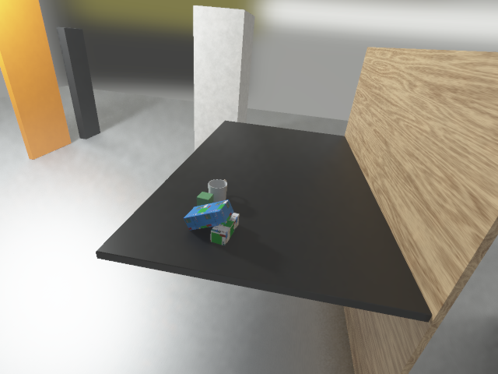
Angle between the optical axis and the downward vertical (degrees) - 62 deg
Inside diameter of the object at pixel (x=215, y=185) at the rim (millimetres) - 70 millimeters
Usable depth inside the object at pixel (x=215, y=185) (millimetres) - 69 millimeters
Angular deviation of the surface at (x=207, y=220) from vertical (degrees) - 0 deg
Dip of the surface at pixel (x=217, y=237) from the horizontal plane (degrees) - 89 deg
